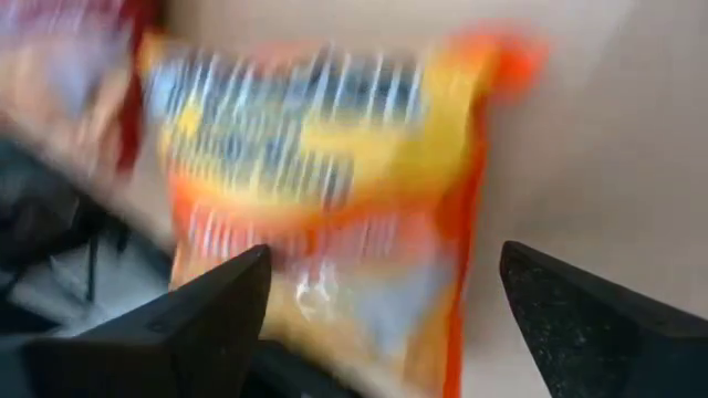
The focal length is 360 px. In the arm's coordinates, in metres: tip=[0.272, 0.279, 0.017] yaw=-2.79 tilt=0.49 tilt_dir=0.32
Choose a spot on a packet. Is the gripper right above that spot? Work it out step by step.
Packet: pixel (323, 143)
Where the gripper would land: (390, 258)
Error right in the image ~ -0.017 m
Error up in the image ~ 0.035 m
Image right, in the arm's axes = (cos(yaw), sin(yaw)) = (cos(-2.79), sin(-2.79)) = (-0.939, -0.344)
Image up, in the arm's axes = (-sin(yaw), cos(yaw)) = (0.344, -0.939)
Move = error right * image right + error up * image up = -0.017 * (-0.939, -0.344) + 0.035 * (0.344, -0.939) = (0.028, -0.027) m
New position = tip + move = (0.272, 0.279) + (0.028, -0.027) = (0.300, 0.252) m
Distance to move = sqrt(0.028**2 + (-0.027)**2) = 0.039 m
Lined up (within 0.02 m)? 0.039 >= 0.02, so no
